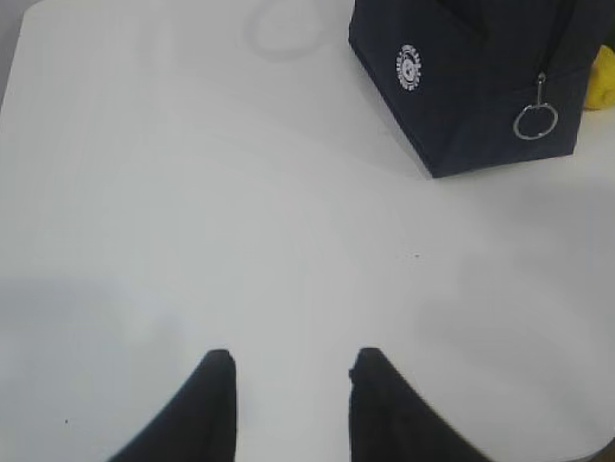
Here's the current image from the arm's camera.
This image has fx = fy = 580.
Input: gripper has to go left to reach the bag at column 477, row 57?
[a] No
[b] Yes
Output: [a]
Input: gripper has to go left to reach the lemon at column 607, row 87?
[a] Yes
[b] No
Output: [b]
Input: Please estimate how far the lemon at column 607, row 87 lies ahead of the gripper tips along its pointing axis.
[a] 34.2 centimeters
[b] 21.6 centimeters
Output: [a]
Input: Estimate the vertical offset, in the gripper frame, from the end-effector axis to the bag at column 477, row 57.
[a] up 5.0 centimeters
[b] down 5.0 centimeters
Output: [a]
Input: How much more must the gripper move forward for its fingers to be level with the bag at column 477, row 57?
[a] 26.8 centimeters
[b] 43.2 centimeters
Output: [a]
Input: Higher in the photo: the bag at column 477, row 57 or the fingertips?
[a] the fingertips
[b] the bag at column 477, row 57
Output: [b]
